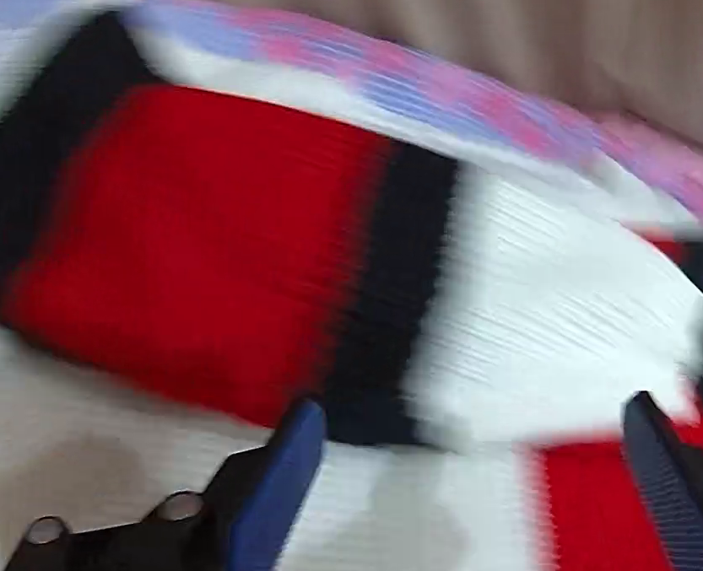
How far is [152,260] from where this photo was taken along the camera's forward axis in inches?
7.26

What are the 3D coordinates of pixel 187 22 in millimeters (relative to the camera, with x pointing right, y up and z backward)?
(-121, 174, -311)

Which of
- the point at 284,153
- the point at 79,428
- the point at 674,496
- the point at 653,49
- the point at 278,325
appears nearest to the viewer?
the point at 674,496

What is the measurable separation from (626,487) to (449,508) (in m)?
0.092

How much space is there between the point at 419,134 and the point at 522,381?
0.593ft

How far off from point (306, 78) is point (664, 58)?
0.261 meters

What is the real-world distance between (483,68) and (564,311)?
0.240 metres

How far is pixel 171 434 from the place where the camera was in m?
0.164

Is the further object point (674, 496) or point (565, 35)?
point (565, 35)

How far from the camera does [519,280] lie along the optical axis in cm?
21.5

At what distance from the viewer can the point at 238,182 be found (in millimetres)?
202

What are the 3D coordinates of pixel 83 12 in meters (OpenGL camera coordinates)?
(-0.189, 0.172, -0.276)

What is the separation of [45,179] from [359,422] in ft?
0.518

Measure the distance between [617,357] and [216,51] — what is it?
29.9 cm

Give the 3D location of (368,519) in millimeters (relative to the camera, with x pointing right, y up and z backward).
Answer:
(3, -82, -168)

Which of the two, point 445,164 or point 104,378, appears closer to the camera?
point 104,378

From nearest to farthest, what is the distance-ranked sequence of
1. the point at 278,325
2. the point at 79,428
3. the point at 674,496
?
1. the point at 674,496
2. the point at 79,428
3. the point at 278,325

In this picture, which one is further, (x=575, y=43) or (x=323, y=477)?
(x=575, y=43)

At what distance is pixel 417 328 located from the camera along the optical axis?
0.196 m

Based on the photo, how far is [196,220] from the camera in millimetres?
193

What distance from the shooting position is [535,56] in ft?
1.147

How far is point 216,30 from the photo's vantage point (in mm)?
319

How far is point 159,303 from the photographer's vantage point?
0.179 meters
